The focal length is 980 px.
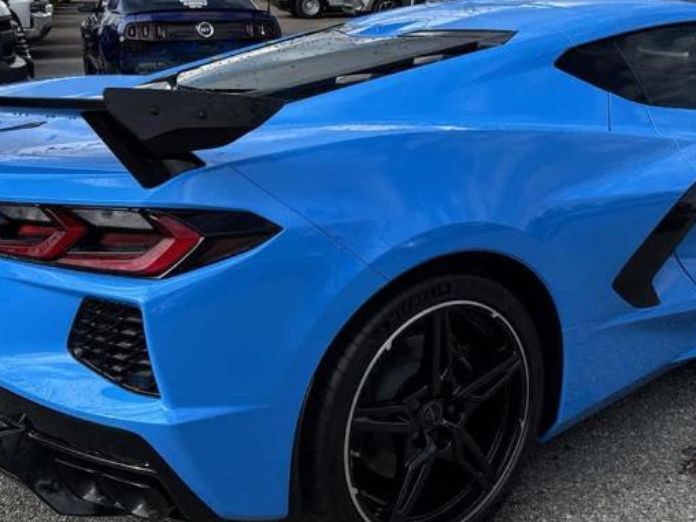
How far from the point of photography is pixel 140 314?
81.7 inches

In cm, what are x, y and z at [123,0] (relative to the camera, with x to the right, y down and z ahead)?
(-246, -287, 1076)

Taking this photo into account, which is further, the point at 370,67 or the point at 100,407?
the point at 370,67

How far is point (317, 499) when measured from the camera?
232 cm

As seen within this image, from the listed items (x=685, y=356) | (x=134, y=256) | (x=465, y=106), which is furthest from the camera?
(x=685, y=356)

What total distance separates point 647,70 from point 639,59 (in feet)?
0.14

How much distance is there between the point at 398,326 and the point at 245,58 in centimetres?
157

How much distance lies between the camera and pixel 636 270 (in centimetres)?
280

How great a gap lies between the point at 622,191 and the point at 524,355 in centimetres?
56

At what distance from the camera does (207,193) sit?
6.82ft

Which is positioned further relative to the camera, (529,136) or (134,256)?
(529,136)

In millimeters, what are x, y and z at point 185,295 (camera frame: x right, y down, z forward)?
(-336, 69, 2061)

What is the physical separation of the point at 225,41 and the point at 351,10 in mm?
17607

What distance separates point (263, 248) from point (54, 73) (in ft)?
44.0

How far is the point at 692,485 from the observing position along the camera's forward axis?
9.33 ft

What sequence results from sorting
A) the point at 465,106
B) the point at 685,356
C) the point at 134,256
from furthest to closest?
the point at 685,356 → the point at 465,106 → the point at 134,256

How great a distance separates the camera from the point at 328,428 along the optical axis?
2.26 meters

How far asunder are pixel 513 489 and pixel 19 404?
1362mm

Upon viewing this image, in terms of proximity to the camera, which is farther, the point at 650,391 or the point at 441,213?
the point at 650,391

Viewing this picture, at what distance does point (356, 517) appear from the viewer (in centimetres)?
237

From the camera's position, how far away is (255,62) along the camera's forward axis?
3359mm

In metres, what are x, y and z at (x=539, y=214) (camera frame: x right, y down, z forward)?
(0.50, -0.12, 2.53)

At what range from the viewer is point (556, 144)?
2.61m
